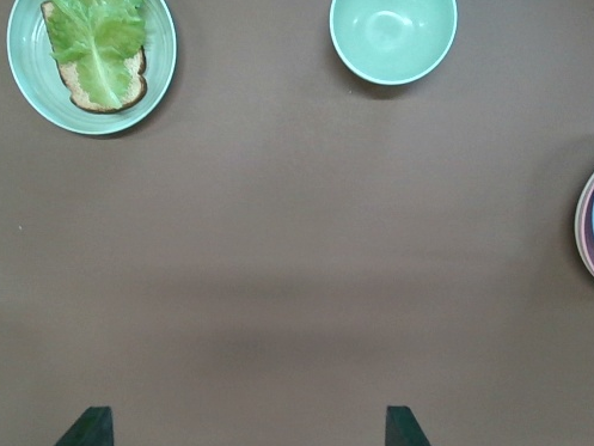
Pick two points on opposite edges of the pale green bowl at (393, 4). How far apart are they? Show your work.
Physical span ≈ 13.5 cm
Edges: (330, 18), (457, 18)
Span in pixels = 457 − 330 = 127 px
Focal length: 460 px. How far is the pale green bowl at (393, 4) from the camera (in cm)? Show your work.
Depth = focal length × physical span ÷ span in pixels = 460 × 13.5 ÷ 127 = 48.9 cm
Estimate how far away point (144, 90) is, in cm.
54.8
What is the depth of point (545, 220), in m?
0.561
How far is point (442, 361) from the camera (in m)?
0.588
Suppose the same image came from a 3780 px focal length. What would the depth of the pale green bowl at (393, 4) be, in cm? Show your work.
Depth = focal length × physical span ÷ span in pixels = 3780 × 13.5 ÷ 127 = 401.8 cm
